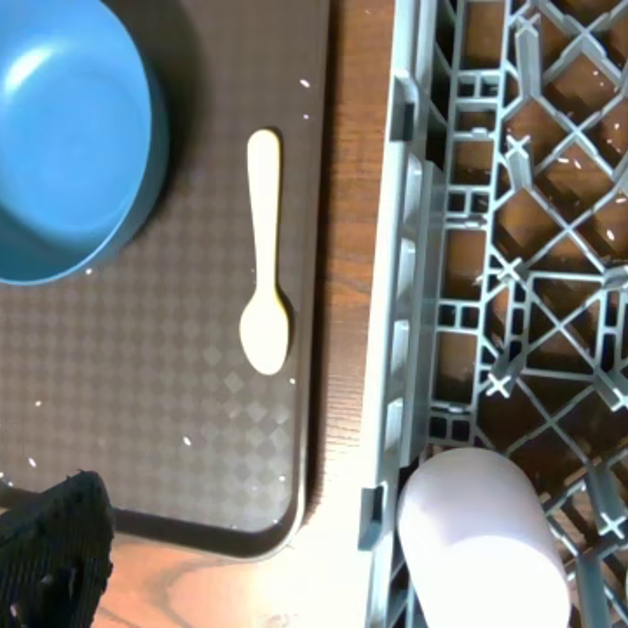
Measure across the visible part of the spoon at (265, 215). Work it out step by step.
Real size ≈ 16.1 cm
Opposite edges: (265, 129), (265, 374)
Apparent size = 374 - 129 = 245 px
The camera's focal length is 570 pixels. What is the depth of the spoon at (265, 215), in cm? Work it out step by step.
Distance = focal length * real size / apparent size = 570 * 16.1 / 245 = 37.5 cm
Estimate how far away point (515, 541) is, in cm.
21.6
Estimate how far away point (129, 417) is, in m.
0.41
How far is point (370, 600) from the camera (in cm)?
26.6
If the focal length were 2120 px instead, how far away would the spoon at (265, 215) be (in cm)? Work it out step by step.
Distance = focal length * real size / apparent size = 2120 * 16.1 / 245 = 139.3 cm
